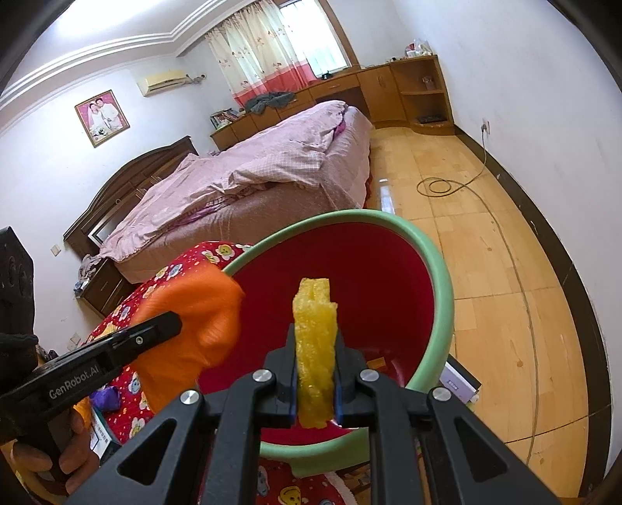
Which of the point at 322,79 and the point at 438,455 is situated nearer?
the point at 438,455

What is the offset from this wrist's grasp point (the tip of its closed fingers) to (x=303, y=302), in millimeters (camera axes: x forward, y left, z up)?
(-33, 5, 23)

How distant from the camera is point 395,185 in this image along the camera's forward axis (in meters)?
1.394

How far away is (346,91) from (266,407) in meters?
3.141

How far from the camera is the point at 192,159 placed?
2.470 meters

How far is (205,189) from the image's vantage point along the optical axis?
945mm

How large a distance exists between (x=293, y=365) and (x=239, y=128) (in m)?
3.643

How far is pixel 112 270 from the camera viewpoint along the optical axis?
1459 millimetres

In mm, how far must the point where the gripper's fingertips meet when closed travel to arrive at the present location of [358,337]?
249

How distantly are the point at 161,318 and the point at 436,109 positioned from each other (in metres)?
2.661

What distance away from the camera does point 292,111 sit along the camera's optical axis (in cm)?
256.8

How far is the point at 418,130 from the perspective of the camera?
1923mm

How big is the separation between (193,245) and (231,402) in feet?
3.703

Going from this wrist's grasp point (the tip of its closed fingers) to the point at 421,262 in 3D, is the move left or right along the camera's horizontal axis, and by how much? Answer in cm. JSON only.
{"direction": "right", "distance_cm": 8.6}

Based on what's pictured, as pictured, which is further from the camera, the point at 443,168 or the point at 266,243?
the point at 443,168

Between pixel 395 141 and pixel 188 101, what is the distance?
3.007 meters

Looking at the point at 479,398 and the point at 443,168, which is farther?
the point at 443,168

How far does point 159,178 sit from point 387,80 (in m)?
2.752

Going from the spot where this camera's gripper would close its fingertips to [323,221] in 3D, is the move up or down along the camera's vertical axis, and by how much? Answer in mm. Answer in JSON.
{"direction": "up", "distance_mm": 91}

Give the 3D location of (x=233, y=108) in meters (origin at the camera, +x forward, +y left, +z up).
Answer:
(2.978, 1.237, 2.528)

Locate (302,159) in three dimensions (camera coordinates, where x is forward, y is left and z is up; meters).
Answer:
(0.730, 0.032, 0.367)

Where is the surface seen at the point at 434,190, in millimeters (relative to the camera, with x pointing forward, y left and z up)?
(1209, -714, 466)

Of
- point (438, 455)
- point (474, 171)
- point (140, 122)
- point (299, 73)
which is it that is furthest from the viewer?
point (299, 73)

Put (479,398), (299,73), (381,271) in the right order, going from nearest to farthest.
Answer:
(381,271) < (479,398) < (299,73)

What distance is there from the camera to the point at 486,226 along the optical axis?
2.848 feet

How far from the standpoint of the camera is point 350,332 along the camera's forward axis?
36.2cm

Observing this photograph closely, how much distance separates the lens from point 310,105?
2470 millimetres
